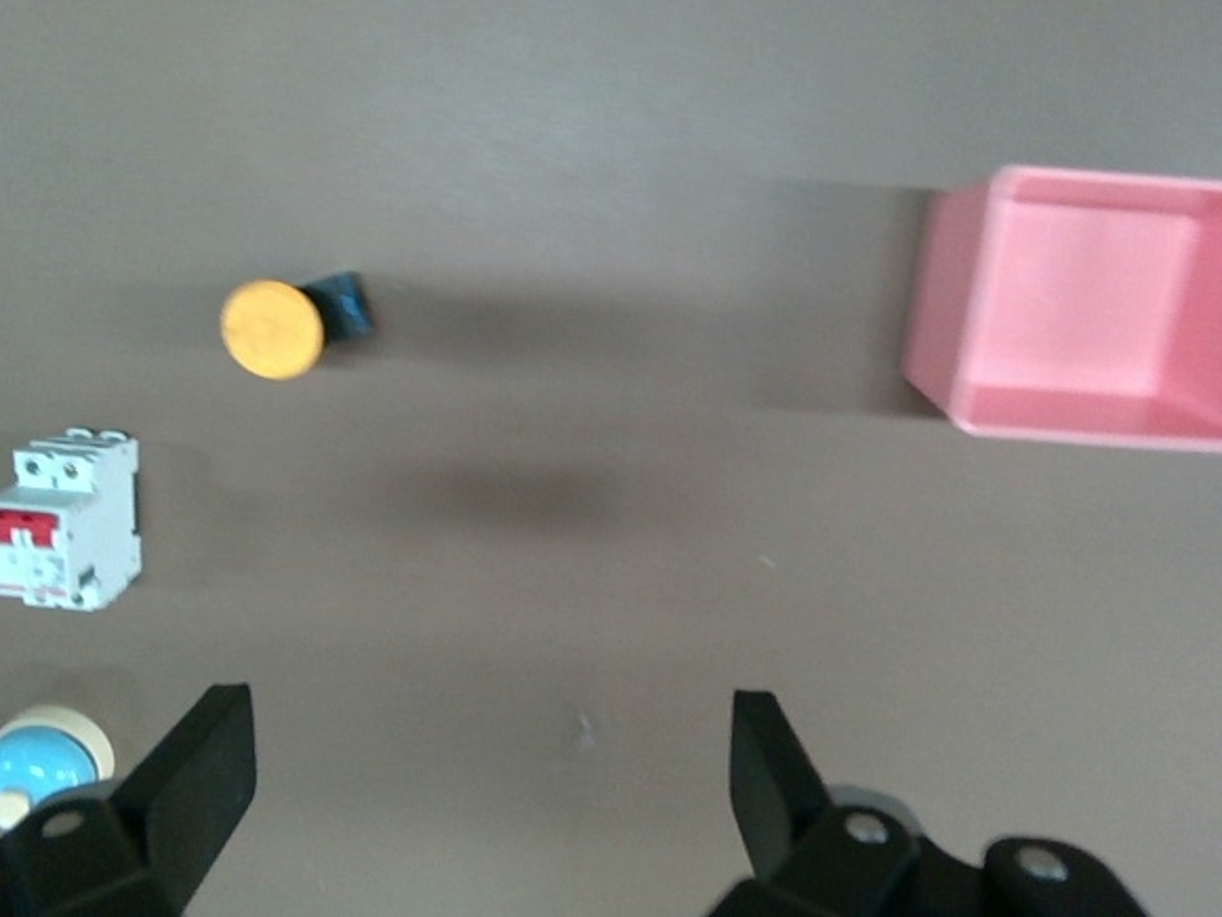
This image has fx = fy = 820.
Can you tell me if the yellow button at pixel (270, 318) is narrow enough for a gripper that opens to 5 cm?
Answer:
Yep
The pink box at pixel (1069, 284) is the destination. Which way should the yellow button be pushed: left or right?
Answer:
right
